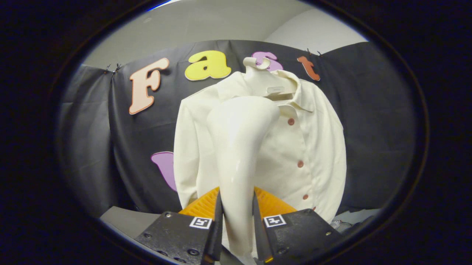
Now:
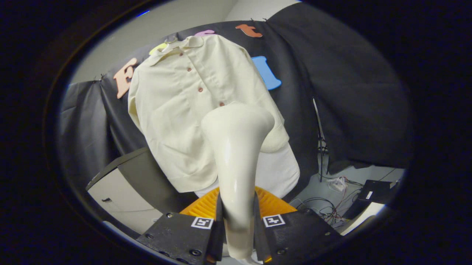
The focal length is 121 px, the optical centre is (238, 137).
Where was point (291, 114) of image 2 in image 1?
hidden
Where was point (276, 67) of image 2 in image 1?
hidden
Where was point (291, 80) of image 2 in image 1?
hidden
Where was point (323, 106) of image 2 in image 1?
hidden
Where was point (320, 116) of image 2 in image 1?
hidden
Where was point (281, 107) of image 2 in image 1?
hidden
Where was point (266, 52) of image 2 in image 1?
hidden
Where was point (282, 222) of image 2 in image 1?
on the gripper
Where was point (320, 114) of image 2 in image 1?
hidden
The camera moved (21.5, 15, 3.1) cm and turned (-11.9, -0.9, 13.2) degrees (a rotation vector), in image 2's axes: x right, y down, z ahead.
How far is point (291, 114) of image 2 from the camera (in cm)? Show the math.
In image 1: hidden, so can't triangulate
Estimated depth ≈ 73.9 cm
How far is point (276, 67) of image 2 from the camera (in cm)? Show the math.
In image 1: hidden, so can't triangulate
Estimated depth ≈ 72.3 cm
